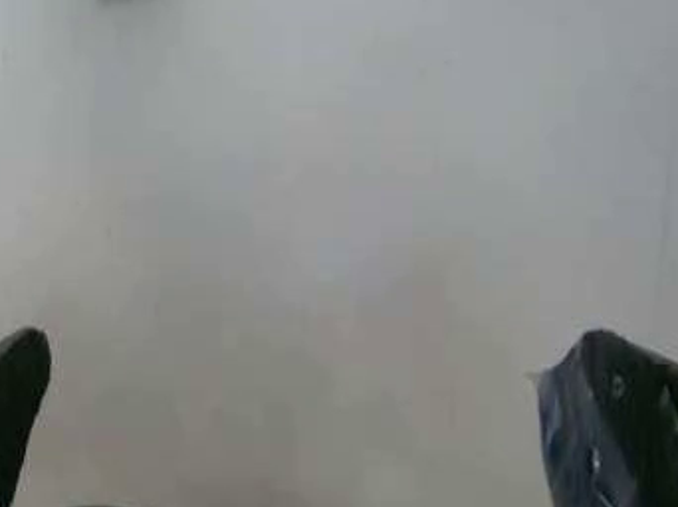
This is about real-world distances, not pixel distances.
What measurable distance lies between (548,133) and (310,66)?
0.182 meters

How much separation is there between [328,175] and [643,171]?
23.0 cm

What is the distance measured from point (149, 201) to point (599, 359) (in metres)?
0.487

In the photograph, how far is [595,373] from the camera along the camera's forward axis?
4.70 inches

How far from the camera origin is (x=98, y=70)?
1.770 feet

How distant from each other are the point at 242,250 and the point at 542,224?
0.783ft

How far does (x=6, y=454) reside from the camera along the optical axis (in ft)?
0.306

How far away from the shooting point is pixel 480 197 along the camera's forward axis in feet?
1.717

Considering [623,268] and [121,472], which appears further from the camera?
[121,472]

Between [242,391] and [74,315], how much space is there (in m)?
0.171

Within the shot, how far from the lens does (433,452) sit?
1.856 ft

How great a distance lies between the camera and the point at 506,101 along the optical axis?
0.508 m

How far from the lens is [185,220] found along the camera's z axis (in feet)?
1.819

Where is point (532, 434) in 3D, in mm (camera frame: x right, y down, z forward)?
(158, 114, 551)

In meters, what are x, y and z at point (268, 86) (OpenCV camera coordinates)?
(-0.058, -0.100, 0.527)

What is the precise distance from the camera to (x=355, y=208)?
1.758 ft

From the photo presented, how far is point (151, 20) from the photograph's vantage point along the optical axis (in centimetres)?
52.7

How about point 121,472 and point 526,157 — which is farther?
point 121,472

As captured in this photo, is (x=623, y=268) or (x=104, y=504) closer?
(x=623, y=268)

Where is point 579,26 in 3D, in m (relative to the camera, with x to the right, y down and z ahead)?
(0.167, -0.118, 0.495)

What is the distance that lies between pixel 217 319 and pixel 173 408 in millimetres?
83
